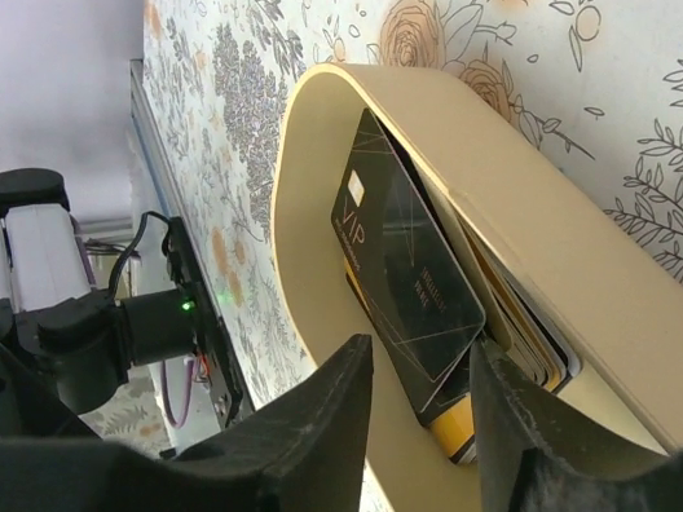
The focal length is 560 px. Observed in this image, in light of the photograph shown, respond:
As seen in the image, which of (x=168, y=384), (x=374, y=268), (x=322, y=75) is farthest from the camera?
(x=168, y=384)

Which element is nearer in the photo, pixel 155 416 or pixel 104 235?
pixel 104 235

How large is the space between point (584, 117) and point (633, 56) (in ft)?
0.060

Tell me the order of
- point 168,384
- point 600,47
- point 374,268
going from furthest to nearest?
point 168,384
point 374,268
point 600,47

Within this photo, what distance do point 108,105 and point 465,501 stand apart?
657 mm

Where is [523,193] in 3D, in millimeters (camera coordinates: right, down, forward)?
(40, -14, 120)

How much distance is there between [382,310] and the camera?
19.3 cm

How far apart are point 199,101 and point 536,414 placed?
405mm

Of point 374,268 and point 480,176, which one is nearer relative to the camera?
point 480,176

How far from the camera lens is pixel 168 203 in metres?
0.604

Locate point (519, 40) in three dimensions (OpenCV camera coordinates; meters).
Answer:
(0.048, -0.058, 0.147)

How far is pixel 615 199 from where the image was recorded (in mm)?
127

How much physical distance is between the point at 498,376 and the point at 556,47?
8.6 cm

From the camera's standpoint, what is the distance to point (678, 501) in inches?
1.28

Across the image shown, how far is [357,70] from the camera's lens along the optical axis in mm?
145

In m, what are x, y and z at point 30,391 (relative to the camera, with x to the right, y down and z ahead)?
(-0.171, 0.076, 0.336)

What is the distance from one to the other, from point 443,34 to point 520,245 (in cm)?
9.7

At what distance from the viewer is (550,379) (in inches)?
5.59

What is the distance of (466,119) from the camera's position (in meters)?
0.140

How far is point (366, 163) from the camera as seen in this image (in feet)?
0.613

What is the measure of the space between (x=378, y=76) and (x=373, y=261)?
69 mm

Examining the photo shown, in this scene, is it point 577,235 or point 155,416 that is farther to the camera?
point 155,416

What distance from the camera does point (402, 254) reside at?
17.6 cm
